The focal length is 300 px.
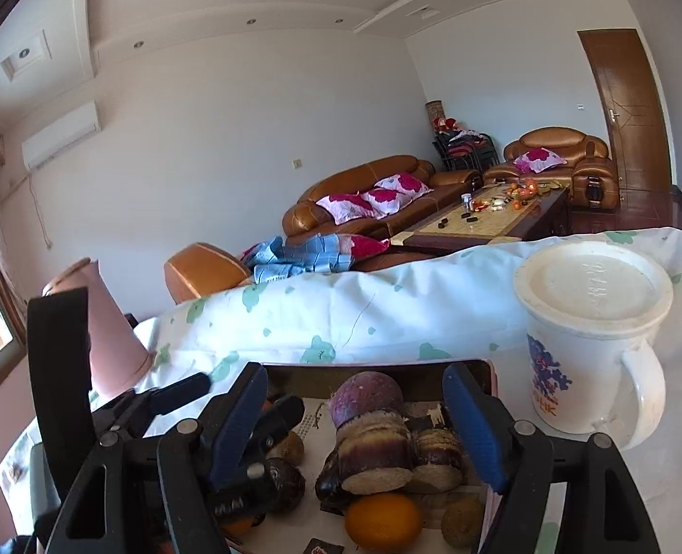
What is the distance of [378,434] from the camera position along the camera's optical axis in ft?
0.40

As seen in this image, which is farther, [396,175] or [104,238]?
[396,175]

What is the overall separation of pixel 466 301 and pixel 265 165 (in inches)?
109.70

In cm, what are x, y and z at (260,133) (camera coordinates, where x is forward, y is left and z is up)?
(257.6, 79.8, 140.2)

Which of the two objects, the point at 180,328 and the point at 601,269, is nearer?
the point at 601,269

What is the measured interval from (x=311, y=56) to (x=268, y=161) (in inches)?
59.13

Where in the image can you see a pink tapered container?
[105, 333]

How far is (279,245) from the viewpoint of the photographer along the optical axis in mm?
1565

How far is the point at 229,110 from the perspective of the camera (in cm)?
236.2

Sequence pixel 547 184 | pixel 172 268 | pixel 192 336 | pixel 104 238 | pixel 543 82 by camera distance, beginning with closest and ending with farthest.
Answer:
pixel 192 336, pixel 172 268, pixel 547 184, pixel 104 238, pixel 543 82

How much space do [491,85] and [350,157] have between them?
2.29 metres

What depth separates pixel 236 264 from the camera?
1363 mm

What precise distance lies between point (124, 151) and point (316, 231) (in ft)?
6.24

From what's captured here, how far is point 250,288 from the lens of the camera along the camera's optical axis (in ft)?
1.31

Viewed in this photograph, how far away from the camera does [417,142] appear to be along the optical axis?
3.78 m

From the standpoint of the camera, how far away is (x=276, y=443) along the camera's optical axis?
126mm

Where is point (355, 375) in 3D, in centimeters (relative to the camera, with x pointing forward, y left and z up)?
(19.1, -0.9, -6.6)

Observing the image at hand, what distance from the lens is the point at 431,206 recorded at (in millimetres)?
2546

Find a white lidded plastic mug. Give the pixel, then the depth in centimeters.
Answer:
[590, 337], 9.0 centimeters
